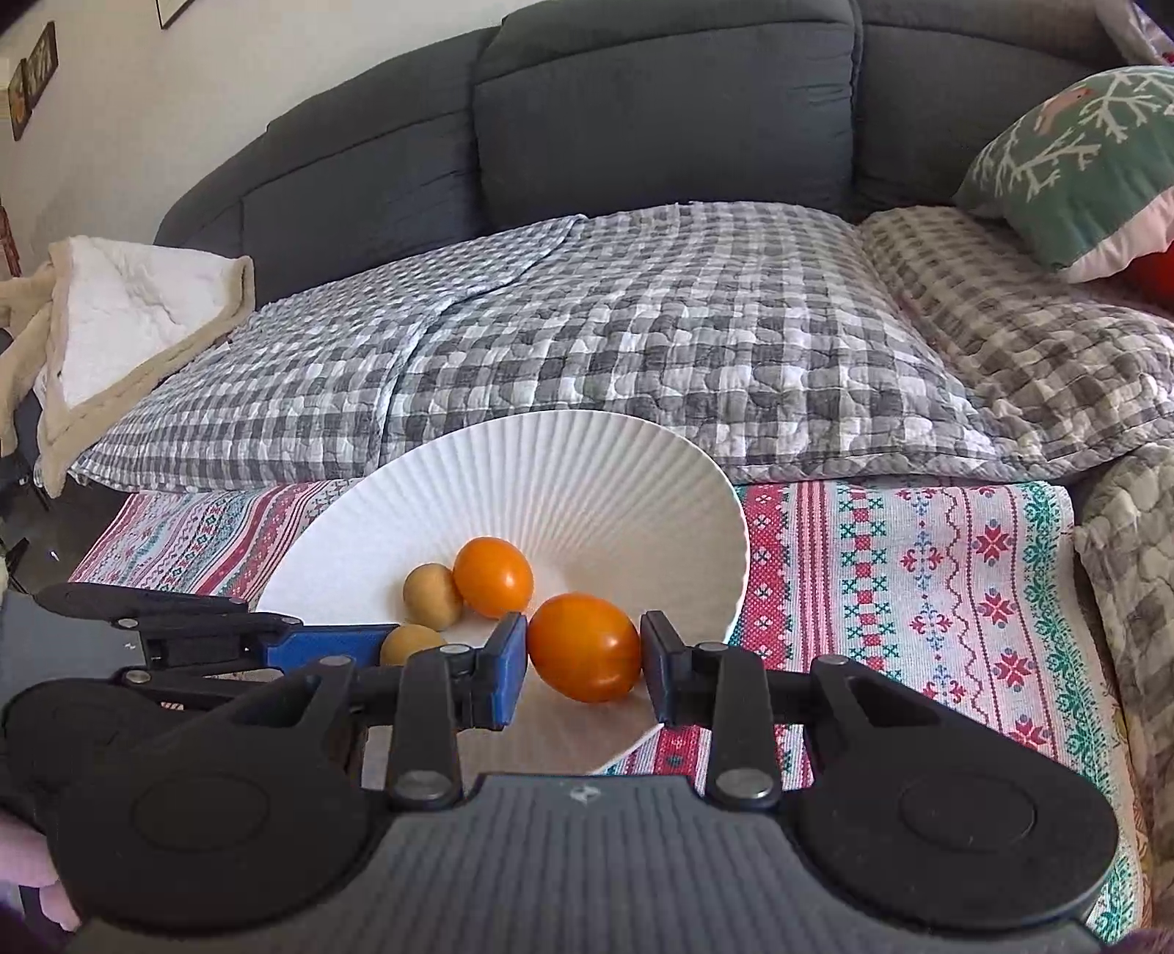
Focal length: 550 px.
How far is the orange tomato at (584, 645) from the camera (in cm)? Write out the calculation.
Real size ≈ 2.8 cm
Edges: (584, 594), (584, 701)
Apparent size = 701 - 594 = 107 px
Distance = focal length * real size / apparent size = 550 * 2.8 / 107 = 14.4 cm
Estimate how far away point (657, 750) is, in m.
0.17
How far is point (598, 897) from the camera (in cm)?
4.0
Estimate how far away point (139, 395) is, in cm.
73.0
